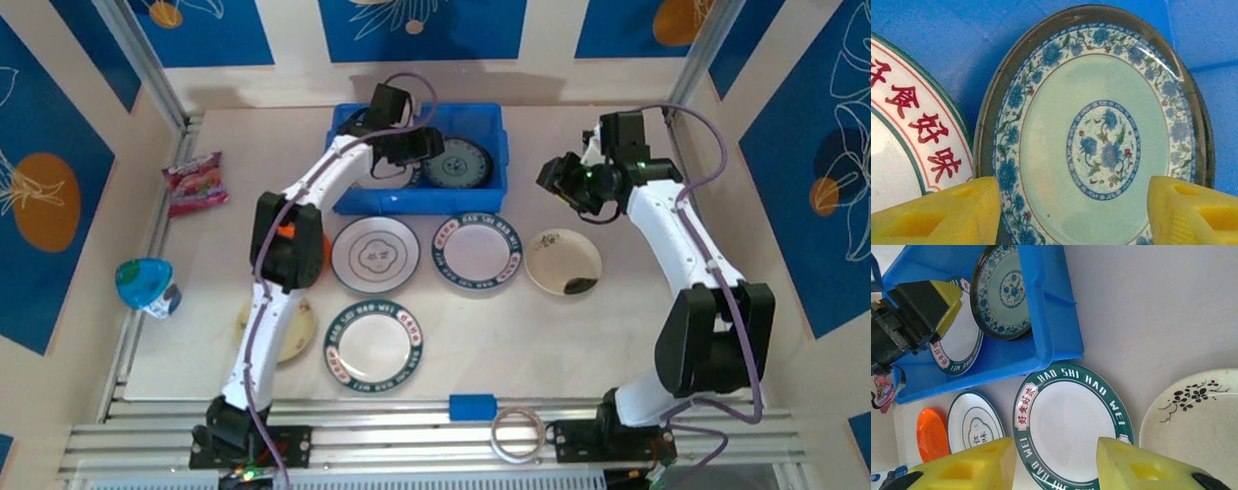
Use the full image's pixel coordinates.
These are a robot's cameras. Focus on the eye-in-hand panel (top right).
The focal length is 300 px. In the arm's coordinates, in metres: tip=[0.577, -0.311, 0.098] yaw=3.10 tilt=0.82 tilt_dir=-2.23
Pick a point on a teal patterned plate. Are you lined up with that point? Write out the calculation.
Teal patterned plate: at (1098, 143)
Going straight down, the gripper lands at: (1017, 175)
Error right in the picture ≈ 0.048 m
Error up in the picture ≈ 0.014 m
Picture right, in the arm's axes = (cos(yaw), sin(yaw)) = (cos(3.10), sin(3.10)) = (-0.999, 0.042)
Picture up, in the arm's axes = (-sin(yaw), cos(yaw)) = (-0.042, -0.999)
Move = error right * picture right + error up * picture up = 0.048 * (-0.999, 0.042) + 0.014 * (-0.042, -0.999) = (-0.049, -0.012) m
Target = tip + move = (0.577, -0.311) + (-0.049, -0.012) = (0.528, -0.323) m
Distance to move = sqrt((-0.049)^2 + (-0.012)^2) = 0.050 m
Lined up (within 0.02 m)? 0.050 >= 0.02, so no
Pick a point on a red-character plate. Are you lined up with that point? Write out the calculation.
Red-character plate: at (873, 143)
Going straight down, the gripper lands at: (1017, 175)
Error right in the picture ≈ -0.057 m
Error up in the picture ≈ 0.016 m
Picture right, in the arm's axes = (cos(yaw), sin(yaw)) = (cos(3.10), sin(3.10)) = (-0.999, 0.042)
Picture up, in the arm's axes = (-sin(yaw), cos(yaw)) = (-0.042, -0.999)
Move = error right * picture right + error up * picture up = -0.057 * (-0.999, 0.042) + 0.016 * (-0.042, -0.999) = (0.056, -0.018) m
Target = tip + move = (0.577, -0.311) + (0.056, -0.018) = (0.633, -0.329) m
Distance to move = sqrt(0.056^2 + (-0.018)^2) = 0.059 m
Lined up (within 0.02 m)? 0.059 >= 0.02, so no
